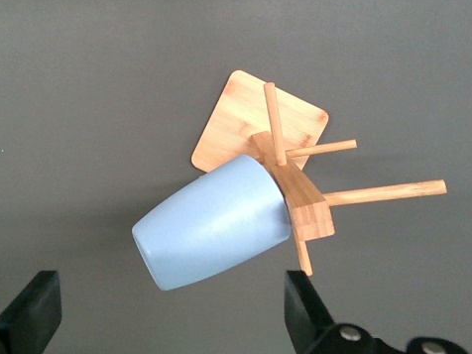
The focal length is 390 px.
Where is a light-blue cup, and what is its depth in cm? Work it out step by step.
Position in the image: (228, 216)
Edge pixels: (143, 258), (278, 190)
Apparent size = √((278 − 143)² + (258 − 190)²) = 151 px
Actual size ≈ 11.1 cm
Depth = focal length × actual size ÷ apparent size = 390 × 11.1 ÷ 151 = 28.7 cm
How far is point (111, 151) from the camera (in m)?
0.61
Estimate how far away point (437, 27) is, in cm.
54.6
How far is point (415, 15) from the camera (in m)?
0.55
